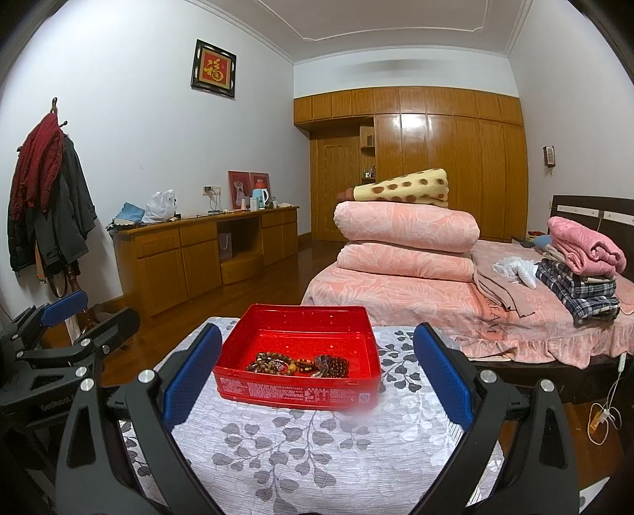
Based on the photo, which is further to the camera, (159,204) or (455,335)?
(159,204)

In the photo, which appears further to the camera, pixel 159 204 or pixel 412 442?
pixel 159 204

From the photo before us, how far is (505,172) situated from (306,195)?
3.246m

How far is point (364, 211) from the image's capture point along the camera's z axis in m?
1.025

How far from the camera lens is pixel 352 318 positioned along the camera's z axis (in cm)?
51.0

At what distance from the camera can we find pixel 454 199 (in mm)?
2859

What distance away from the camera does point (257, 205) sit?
2.436 m

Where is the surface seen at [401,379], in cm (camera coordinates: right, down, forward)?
(14.2, 20.3, 36.3)

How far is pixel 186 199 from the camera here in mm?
2042

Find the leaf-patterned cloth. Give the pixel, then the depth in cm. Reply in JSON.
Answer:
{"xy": [317, 443], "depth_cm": 24.8}

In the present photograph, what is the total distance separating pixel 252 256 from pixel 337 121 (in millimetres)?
2573

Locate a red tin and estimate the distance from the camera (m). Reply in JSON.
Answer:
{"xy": [298, 391], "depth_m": 0.300}

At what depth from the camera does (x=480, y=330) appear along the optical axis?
70.2 centimetres

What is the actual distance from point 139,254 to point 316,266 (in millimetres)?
1874

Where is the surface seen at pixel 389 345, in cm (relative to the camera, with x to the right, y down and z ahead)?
(14.6, 17.4, 46.5)

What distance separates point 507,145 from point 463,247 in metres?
2.890

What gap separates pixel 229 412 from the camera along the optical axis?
0.293 m

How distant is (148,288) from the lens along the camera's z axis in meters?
1.349

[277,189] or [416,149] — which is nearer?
[416,149]
